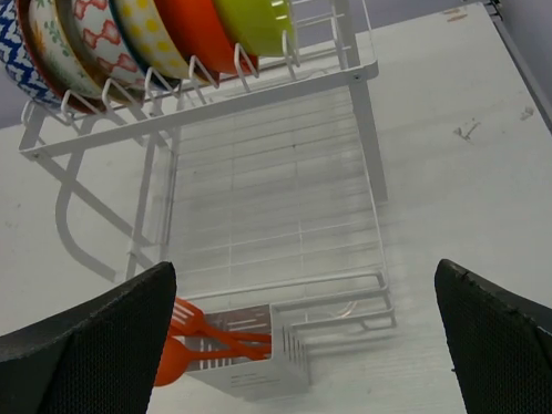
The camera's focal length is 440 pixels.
Query: How far should you strafe to line up with the orange bowl at (x=185, y=6)? Report lengths in centimetres. A rough figure will do. Answer in a sentence.
Result: Compared with the fingertips, the orange bowl at (x=185, y=6) sits off to the side by 9 centimeters to the left.
Query: how far is the orange bowl at (x=185, y=6) in front of gripper along the direction its pointing
Report lengths in centimetres. A rough figure will do. Answer in a sentence.
Result: The gripper's remaining advance to be level with the orange bowl at (x=185, y=6) is 22 centimeters.
